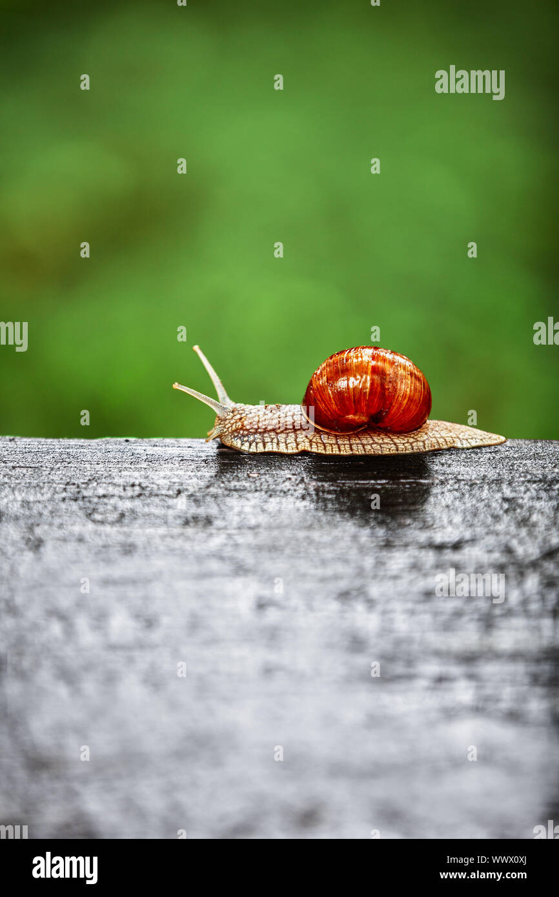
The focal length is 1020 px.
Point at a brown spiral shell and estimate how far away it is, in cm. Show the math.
Pixel: (368, 392)
Opposite edges: (306, 391), (430, 393)
Size in pixels = √((430 − 306)² + (393 − 391)²) = 124 px
Actual size ≈ 3.6 cm
Distance = focal length × actual size / size in pixels = 1020 × 3.6 / 124 = 29.6 cm
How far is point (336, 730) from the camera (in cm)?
16.6
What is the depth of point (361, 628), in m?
0.18
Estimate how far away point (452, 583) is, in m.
0.19
